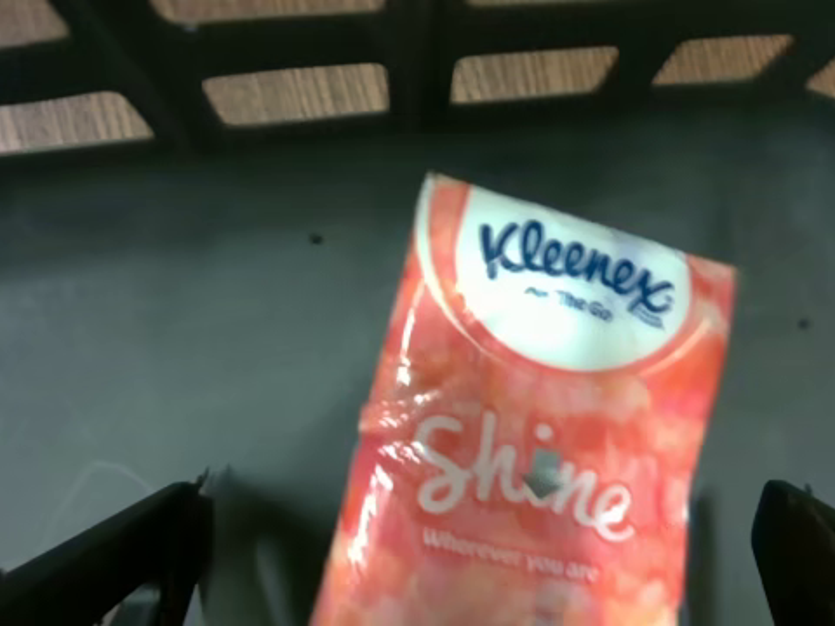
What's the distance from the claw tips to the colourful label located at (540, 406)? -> About 0.027 meters from the colourful label located at (540, 406).
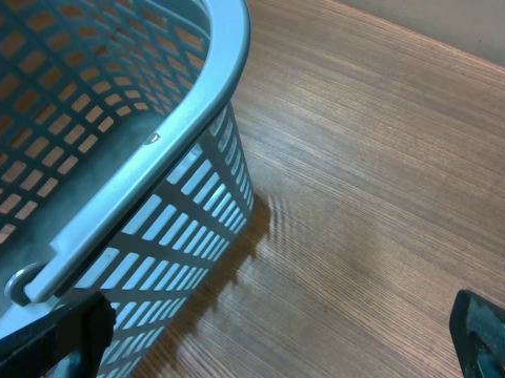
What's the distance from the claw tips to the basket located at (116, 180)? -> About 0.094 meters from the basket located at (116, 180).
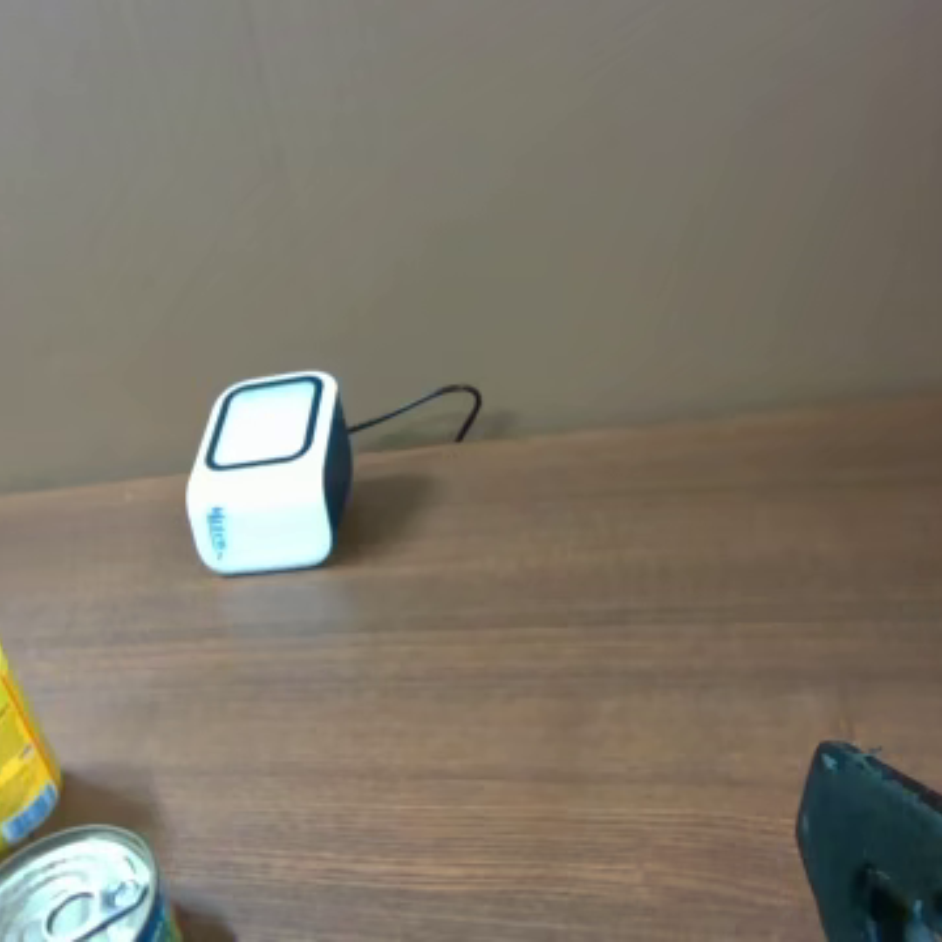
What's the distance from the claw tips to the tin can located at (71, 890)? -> About 0.255 meters from the tin can located at (71, 890).
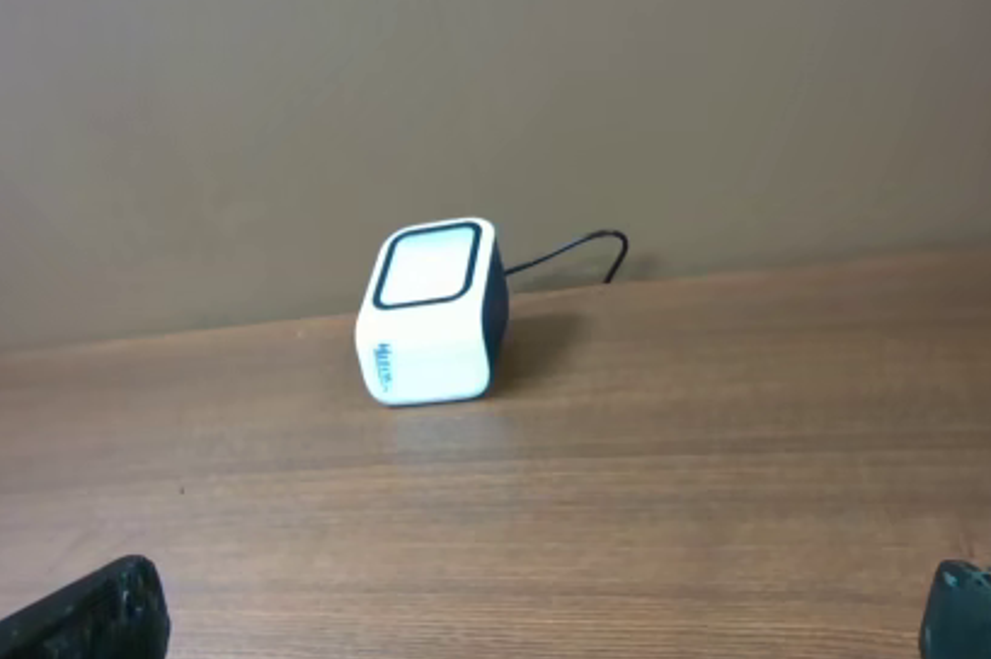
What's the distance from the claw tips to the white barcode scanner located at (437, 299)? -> About 0.437 meters from the white barcode scanner located at (437, 299).
